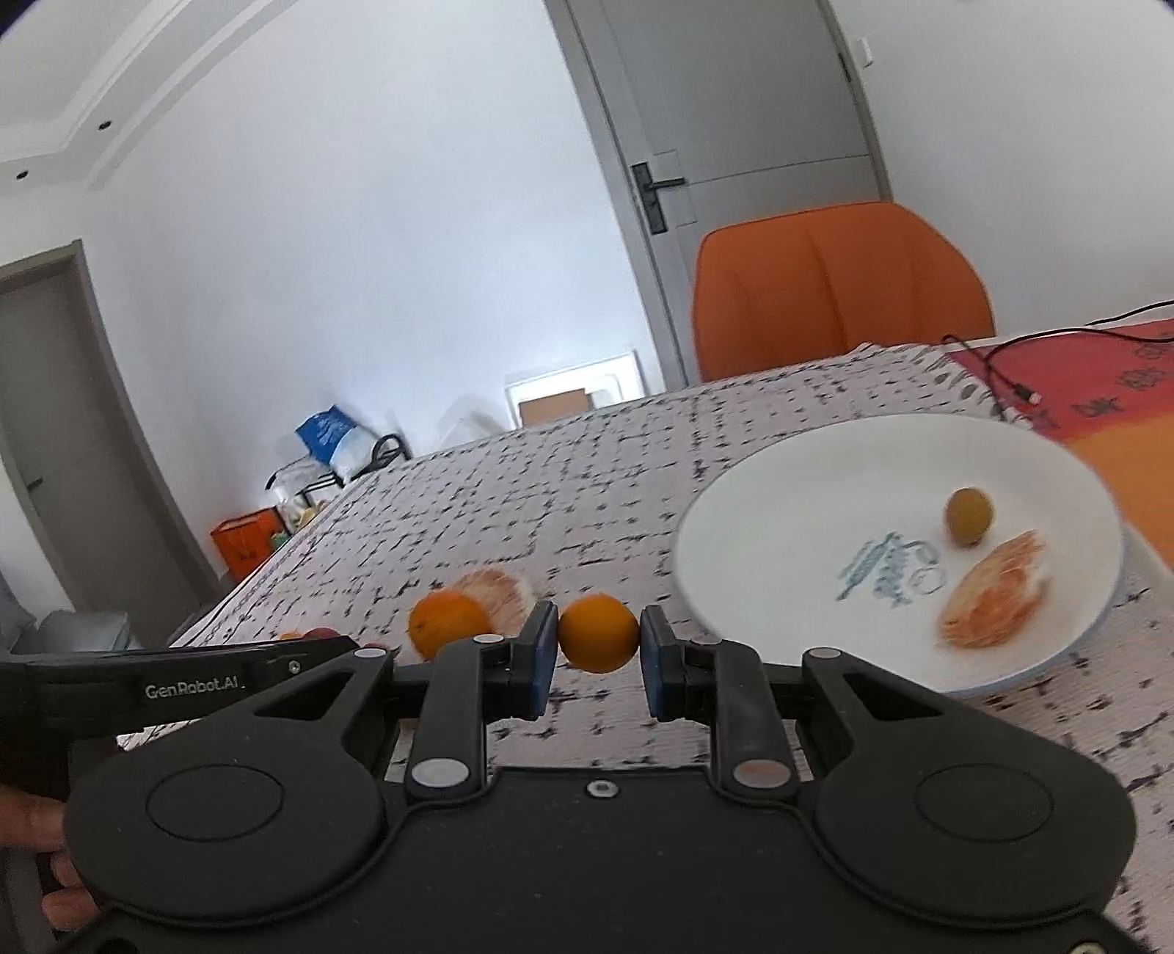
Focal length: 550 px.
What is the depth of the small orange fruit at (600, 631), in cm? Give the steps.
Actual size ≈ 1.9 cm
Opposite edges: (566, 655), (630, 612)
Size in pixels = √((630 - 566)² + (655 - 612)²) = 77 px
Distance = focal length × actual size / size in pixels = 550 × 1.9 / 77 = 13.6 cm
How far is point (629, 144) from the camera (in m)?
1.446
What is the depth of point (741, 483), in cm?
28.4
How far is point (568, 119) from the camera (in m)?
1.432
